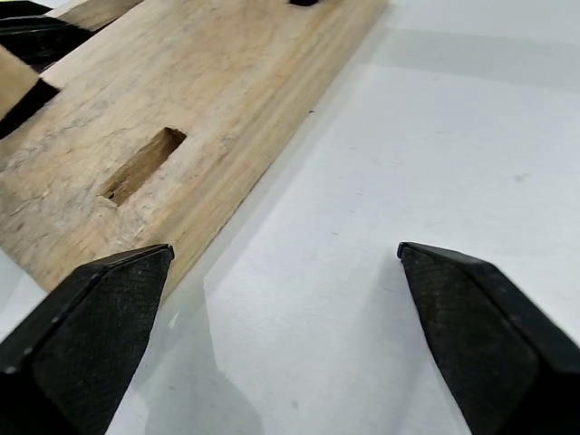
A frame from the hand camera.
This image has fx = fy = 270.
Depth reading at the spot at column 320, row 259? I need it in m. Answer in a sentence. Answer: The range from the camera to the spot at column 320, row 259 is 0.108 metres.
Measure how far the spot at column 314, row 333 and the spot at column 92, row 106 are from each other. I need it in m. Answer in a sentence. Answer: The distance from the spot at column 314, row 333 to the spot at column 92, row 106 is 0.153 metres.
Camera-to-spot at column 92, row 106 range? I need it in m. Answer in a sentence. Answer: The depth of the spot at column 92, row 106 is 0.139 metres.
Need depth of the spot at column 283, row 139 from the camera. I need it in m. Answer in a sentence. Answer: The range from the camera to the spot at column 283, row 139 is 0.136 metres.
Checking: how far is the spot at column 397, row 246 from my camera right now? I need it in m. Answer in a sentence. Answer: Measured from the camera, the spot at column 397, row 246 is 0.105 metres away.
